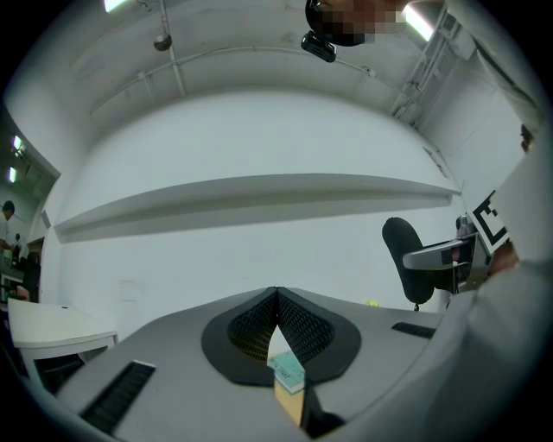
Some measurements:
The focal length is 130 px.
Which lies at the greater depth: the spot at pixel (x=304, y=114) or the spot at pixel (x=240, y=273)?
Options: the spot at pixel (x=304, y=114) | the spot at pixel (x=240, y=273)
the spot at pixel (x=304, y=114)
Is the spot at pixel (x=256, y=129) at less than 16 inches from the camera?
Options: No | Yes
No
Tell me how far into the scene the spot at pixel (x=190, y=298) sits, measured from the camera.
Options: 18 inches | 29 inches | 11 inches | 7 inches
18 inches
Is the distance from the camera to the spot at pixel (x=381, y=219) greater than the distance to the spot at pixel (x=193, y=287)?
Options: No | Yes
Yes
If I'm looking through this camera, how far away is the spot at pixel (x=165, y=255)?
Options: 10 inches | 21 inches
21 inches
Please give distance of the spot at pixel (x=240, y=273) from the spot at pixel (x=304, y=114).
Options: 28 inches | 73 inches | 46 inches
46 inches
